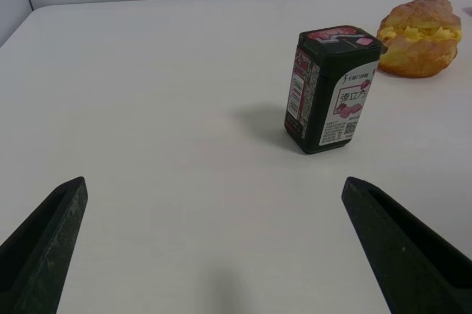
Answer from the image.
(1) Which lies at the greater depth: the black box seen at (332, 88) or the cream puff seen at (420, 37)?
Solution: The cream puff
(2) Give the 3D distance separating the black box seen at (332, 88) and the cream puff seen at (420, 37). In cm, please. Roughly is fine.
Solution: Around 17 centimetres
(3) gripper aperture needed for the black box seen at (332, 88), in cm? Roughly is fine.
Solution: Around 5 centimetres
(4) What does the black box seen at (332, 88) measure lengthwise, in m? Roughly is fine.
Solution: Around 0.09 metres
